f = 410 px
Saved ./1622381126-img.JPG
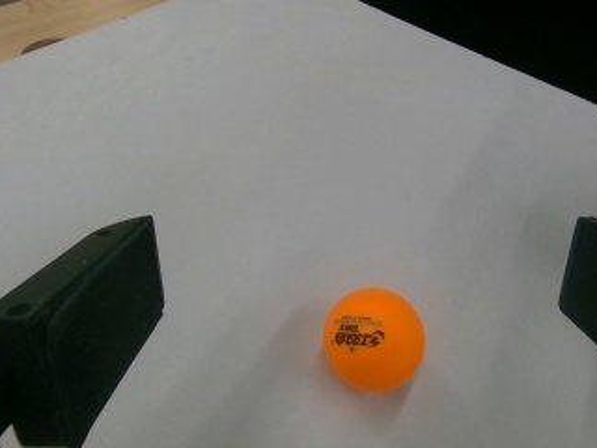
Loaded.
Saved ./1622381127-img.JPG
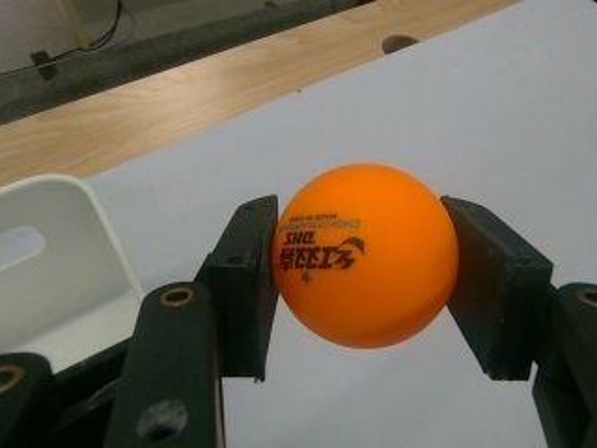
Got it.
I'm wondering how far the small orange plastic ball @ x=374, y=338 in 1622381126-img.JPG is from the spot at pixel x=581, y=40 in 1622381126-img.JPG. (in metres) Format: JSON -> {"answer_m": 0.448}
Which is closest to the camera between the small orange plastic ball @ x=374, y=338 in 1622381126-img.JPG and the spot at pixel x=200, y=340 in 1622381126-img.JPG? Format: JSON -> {"answer": "small orange plastic ball @ x=374, y=338 in 1622381126-img.JPG"}
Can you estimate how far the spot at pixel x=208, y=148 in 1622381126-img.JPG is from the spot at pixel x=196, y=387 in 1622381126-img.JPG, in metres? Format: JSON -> {"answer_m": 0.138}
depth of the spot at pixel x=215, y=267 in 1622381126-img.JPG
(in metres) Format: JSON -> {"answer_m": 0.195}
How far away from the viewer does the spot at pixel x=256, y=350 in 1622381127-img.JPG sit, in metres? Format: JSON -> {"answer_m": 0.080}
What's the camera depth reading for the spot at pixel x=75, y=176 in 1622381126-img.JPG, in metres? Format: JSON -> {"answer_m": 0.217}
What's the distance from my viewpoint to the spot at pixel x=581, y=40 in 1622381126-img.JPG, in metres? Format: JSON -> {"answer_m": 0.411}
